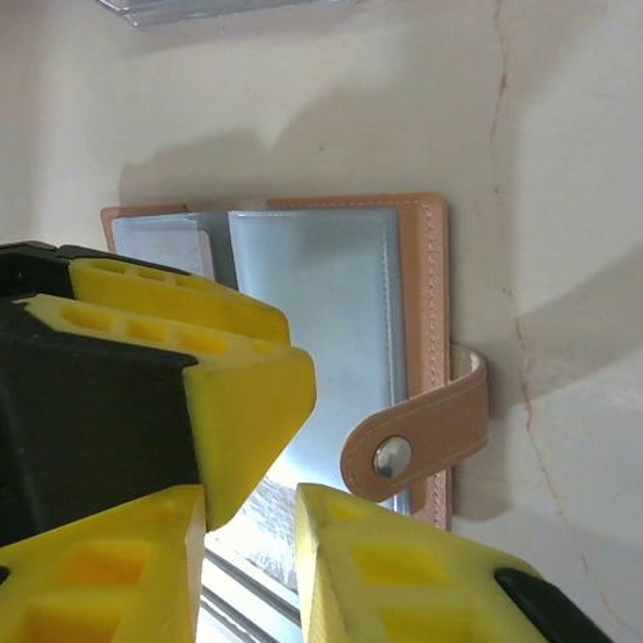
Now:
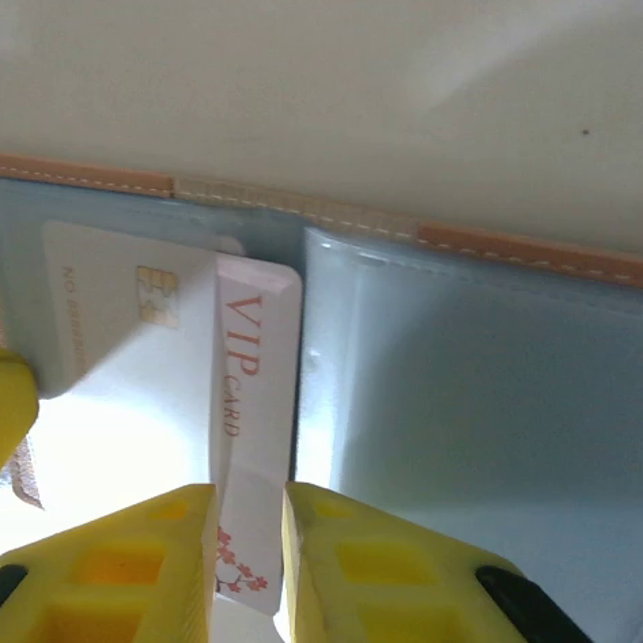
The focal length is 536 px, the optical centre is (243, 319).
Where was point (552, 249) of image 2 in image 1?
[320, 201]
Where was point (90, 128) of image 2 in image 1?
[159, 190]
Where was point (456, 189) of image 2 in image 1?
[287, 184]
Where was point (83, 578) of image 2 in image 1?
on the gripper
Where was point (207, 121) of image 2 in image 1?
[199, 176]
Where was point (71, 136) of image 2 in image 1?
[152, 195]
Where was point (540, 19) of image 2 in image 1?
[293, 108]
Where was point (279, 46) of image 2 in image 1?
[218, 138]
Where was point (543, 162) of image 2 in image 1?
[310, 164]
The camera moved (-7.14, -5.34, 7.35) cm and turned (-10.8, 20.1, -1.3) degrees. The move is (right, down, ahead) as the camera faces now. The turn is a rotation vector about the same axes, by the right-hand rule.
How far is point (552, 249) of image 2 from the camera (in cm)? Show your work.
Same point in image 1: (320, 201)
Lens distortion: small
With the camera's turn undone = (320, 201) rotated by (10.8, -20.1, 1.3) degrees = (132, 86)
Shift in x = 132 - 552 = -420 px
Pixels from centre = 132 - 243 = -111 px
Depth = (focal length * move right - pixels from centre * move ahead) / shift = (536 * (-7.14) - (-111) * 7.35) / (-420) = (-3827.04 - (-815.85)) / (-420) = -3011.19 / (-420) = 7.2 cm
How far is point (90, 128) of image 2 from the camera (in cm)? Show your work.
Same point in image 1: (159, 190)
Lens distortion: small
With the camera's turn undone = (159, 190) rotated by (10.8, -20.1, 1.3) degrees = (-65, 45)
Shift in x = -65 - 90 = -155 px
Pixels from centre = -65 - 243 = -308 px
Depth = (focal length * move right - pixels from centre * move ahead) / shift = (536 * (-7.14) - (-308) * 7.35) / (-155) = (-3827.04 - (-2263.8)) / (-155) = -1563.24 / (-155) = 10.1 cm
